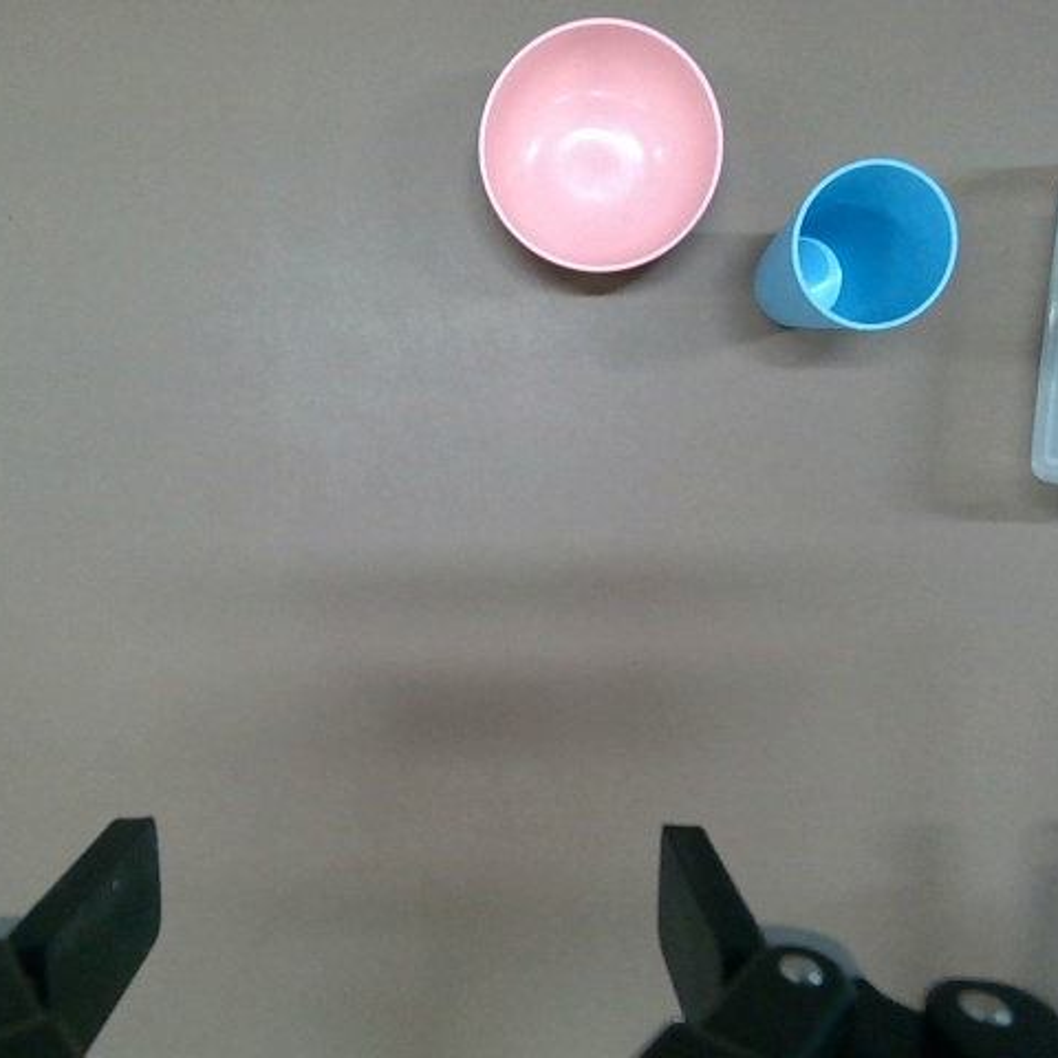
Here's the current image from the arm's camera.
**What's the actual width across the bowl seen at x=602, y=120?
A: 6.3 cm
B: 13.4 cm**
B: 13.4 cm

